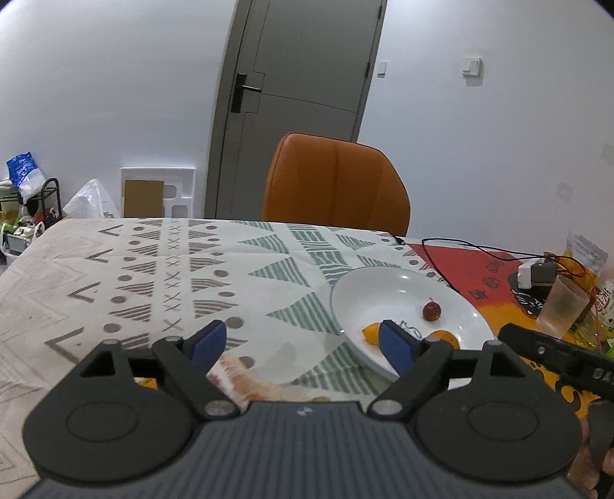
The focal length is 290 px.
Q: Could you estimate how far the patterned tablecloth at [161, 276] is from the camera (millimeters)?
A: 320 millimeters
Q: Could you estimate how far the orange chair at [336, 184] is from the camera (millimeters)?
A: 823 millimeters
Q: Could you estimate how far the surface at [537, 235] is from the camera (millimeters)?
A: 660 millimeters
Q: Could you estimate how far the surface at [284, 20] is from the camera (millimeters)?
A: 1205 millimeters
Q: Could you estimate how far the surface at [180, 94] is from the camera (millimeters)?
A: 1273 millimeters
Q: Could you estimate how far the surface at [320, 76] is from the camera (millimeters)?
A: 1440 millimeters
